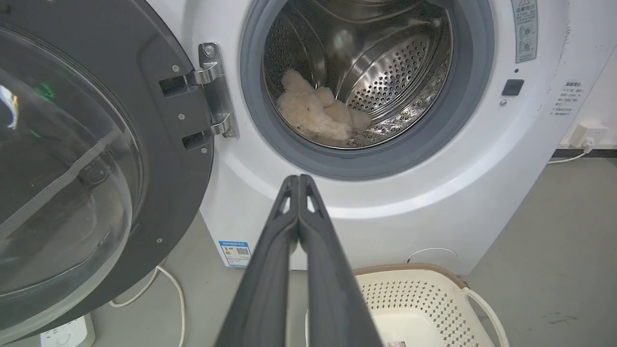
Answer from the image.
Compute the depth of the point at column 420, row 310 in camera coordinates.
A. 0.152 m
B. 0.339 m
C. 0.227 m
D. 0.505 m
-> D
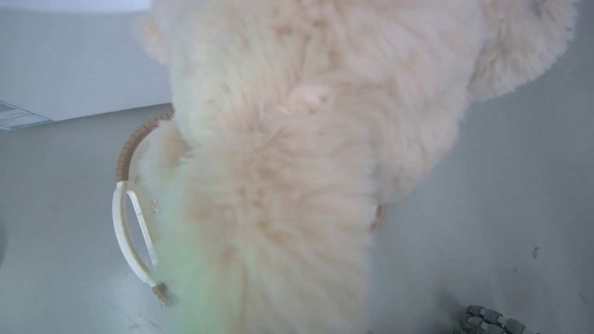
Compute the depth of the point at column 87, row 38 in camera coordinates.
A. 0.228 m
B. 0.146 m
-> A
